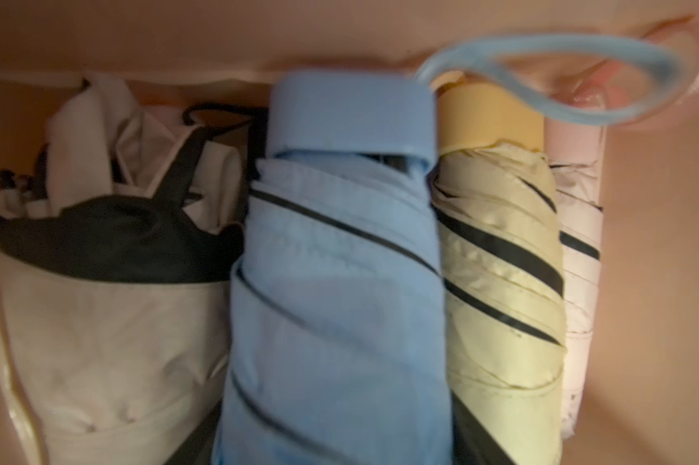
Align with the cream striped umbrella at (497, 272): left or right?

It's right for the cream striped umbrella at (497, 272).

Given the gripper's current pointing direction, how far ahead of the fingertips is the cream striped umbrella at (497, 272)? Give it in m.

The cream striped umbrella at (497, 272) is 0.017 m ahead.

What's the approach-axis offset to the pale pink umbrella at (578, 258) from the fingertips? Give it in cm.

About 4.7 cm.

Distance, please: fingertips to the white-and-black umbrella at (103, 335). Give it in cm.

7.1 cm.

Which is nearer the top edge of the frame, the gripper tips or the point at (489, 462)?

The gripper tips are nearer the top of the frame than the point at (489, 462).

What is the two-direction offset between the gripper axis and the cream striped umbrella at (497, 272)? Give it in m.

The alignment correction needed for the cream striped umbrella at (497, 272) in the tool frame is 0.053 m to the right and 0.036 m up.

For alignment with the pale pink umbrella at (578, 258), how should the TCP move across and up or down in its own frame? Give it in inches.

The alignment correction needed for the pale pink umbrella at (578, 258) in the gripper frame is 4.3 in to the right and 0.9 in up.

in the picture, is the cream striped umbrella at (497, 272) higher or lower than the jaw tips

The cream striped umbrella at (497, 272) is higher in the picture.

